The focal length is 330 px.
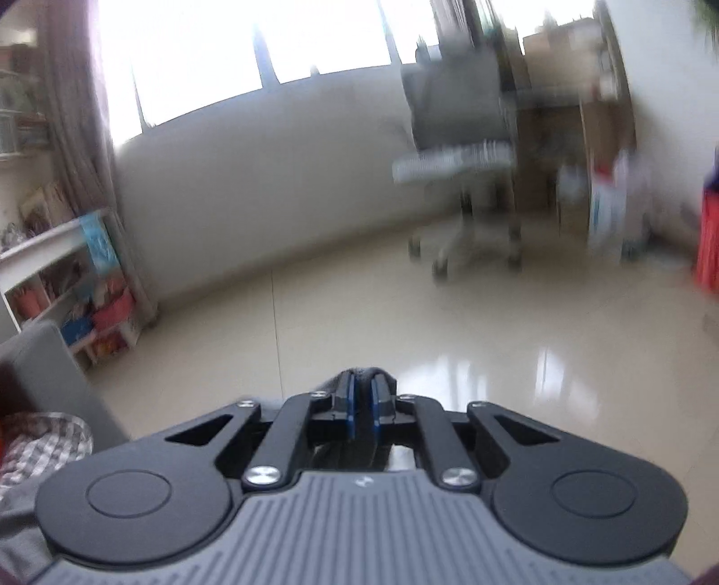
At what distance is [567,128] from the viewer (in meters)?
1.35

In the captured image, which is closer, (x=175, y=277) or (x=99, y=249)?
(x=99, y=249)

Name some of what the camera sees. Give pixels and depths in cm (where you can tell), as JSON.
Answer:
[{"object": "blurred office chair", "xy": [463, 149]}, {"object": "tiled floor", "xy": [405, 324], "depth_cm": 111.4}]

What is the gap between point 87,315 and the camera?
4.163 feet

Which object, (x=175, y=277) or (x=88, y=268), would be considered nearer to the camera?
(x=88, y=268)

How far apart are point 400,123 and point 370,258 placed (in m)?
0.69

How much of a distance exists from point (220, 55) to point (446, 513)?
2.09 m

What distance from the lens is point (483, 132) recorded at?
129.2cm

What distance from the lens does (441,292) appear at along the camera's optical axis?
1242 mm

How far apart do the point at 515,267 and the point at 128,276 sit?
191.8 centimetres

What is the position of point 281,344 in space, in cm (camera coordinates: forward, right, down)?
(119.0, -29.1, 16.0)

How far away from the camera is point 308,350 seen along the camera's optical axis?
3.665ft

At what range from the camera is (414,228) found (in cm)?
194.2

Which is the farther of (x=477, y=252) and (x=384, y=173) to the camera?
(x=384, y=173)

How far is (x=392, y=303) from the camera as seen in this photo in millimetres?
1265

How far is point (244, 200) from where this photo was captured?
5.553 feet

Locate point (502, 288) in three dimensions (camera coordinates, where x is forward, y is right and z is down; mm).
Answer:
(1168, 521, -45)

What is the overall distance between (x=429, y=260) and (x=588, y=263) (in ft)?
2.38
